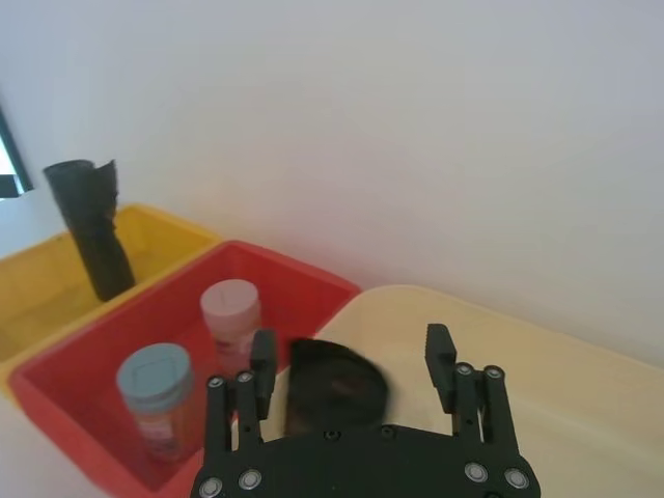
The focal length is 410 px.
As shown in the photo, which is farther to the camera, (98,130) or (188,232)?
(98,130)

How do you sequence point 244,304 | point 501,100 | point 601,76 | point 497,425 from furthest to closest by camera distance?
point 244,304
point 501,100
point 601,76
point 497,425

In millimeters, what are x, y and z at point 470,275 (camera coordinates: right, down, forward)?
(132, 26, 390)

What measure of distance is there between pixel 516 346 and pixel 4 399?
0.46 m

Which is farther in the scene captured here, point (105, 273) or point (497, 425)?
point (105, 273)

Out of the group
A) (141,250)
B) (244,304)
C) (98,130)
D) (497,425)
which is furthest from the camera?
(98,130)

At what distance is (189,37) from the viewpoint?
17.83 inches

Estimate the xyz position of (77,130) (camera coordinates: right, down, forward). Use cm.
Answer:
(-42.5, -19.7, 67.5)

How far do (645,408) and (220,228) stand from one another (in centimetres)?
49.6

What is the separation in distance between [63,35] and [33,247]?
13.21 inches

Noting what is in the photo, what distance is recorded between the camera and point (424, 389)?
14.76 inches

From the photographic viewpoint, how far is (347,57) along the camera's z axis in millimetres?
362

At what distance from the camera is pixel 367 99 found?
36.9 centimetres

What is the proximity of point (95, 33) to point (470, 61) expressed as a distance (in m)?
0.50

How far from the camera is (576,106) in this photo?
286 mm

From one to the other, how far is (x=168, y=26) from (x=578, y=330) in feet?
1.73

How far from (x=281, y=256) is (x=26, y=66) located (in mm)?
607

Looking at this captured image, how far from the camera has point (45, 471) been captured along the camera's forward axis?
1.025ft

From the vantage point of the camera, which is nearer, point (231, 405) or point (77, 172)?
point (231, 405)

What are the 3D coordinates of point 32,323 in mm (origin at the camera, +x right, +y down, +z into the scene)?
(-331, 83, 447)

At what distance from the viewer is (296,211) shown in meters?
0.48

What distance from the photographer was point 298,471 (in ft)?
0.33

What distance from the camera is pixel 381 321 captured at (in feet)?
1.29
